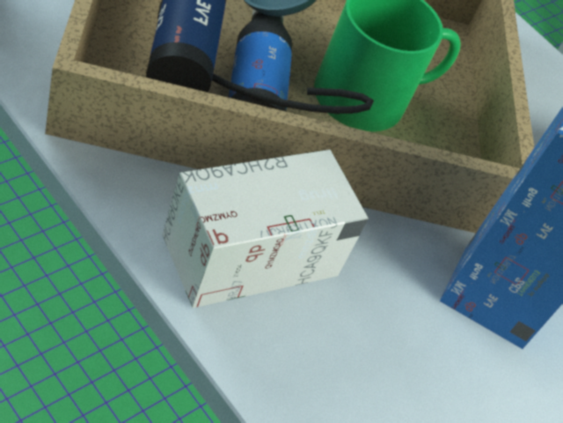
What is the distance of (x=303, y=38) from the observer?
94.5cm

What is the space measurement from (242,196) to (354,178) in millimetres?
138

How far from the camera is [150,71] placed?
30.44 inches

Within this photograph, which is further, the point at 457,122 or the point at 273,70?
the point at 457,122

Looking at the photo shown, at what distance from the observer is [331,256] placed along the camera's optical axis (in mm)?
742

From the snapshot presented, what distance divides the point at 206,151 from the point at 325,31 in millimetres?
238

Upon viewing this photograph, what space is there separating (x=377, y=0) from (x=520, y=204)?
0.915ft

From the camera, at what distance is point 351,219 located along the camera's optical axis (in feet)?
2.337

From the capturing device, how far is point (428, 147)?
30.96 inches

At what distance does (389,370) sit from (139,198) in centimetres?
23.8

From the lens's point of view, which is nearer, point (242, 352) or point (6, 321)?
point (242, 352)

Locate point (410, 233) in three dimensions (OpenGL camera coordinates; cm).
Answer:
(11.0, -1.9, -82.5)

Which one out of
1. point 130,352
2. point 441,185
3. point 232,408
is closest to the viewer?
point 232,408

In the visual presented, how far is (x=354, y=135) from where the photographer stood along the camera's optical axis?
77.2 cm

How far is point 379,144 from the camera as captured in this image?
30.43 inches

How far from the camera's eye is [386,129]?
89.4 cm

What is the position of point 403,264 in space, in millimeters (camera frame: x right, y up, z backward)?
(101, -44, -802)

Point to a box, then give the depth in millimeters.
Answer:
(261, 226), 686 millimeters
